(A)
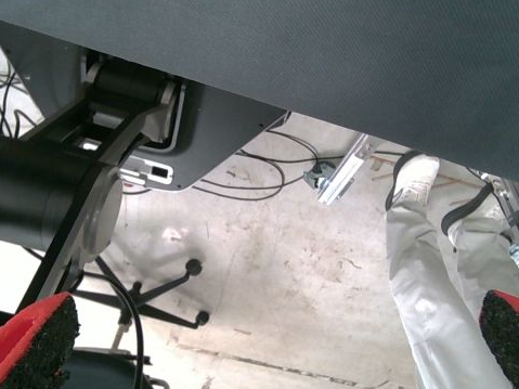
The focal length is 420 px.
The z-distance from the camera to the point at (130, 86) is 0.801 metres.
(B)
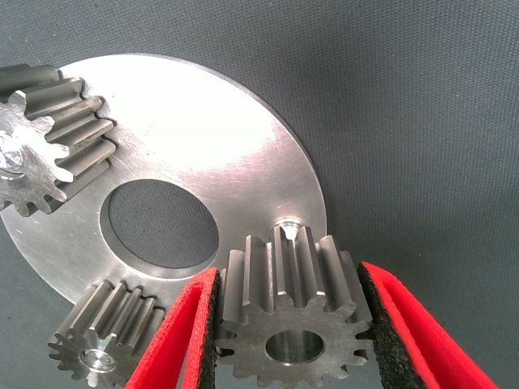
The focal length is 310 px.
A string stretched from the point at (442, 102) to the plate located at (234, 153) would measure 0.073 metres.
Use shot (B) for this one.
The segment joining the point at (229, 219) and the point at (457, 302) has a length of 0.115 metres.
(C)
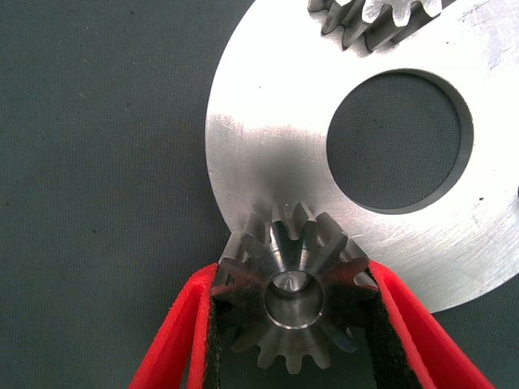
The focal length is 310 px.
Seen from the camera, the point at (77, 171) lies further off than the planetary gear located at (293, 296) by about 0.041 metres.
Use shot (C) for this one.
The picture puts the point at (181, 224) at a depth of 0.128 metres.
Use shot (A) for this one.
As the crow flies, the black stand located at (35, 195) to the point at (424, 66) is 0.416 metres.
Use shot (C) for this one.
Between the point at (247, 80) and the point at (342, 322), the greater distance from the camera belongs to the point at (247, 80).
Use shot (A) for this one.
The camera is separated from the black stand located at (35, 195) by 0.445 metres.
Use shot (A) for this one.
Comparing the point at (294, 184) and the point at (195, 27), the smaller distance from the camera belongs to the point at (195, 27).
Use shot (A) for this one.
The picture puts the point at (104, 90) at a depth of 0.791 metres.
